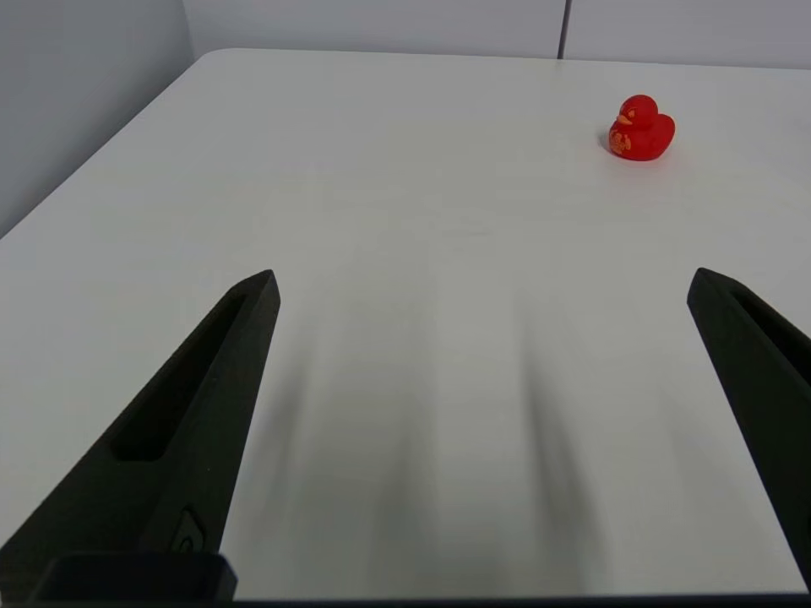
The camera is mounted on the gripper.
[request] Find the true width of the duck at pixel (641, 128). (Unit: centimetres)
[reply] Around 4.4 cm, I'd say.
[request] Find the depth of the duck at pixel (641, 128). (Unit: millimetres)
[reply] I'd estimate 390 mm.
